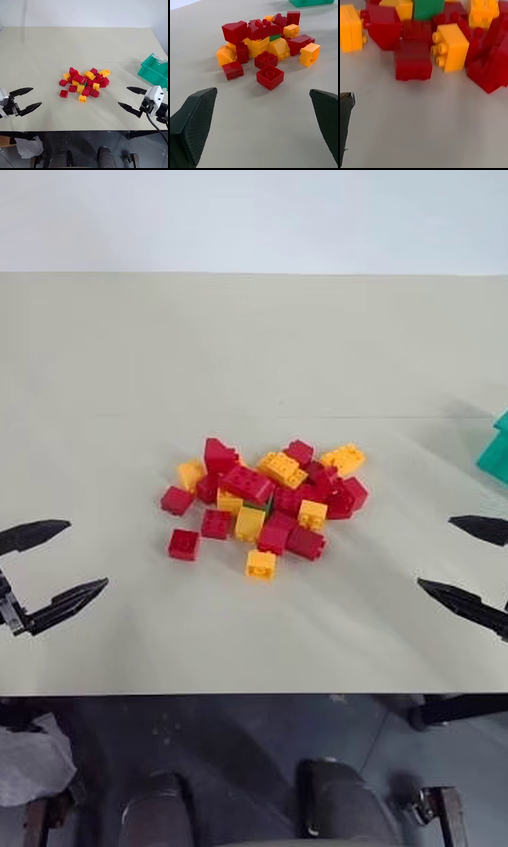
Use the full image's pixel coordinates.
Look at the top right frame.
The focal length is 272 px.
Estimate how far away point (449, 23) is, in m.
0.269
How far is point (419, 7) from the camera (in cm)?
26.8
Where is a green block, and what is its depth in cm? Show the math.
Pixel: (427, 4)
Edge pixels: (413, 6), (443, 3)
Apparent size = √((443 − 413)² + (6 − 3)²) = 30 px
Actual size ≈ 3.1 cm
Depth = focal length × actual size ÷ apparent size = 272 × 3.1 ÷ 30 = 28.1 cm
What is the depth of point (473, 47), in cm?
24.5
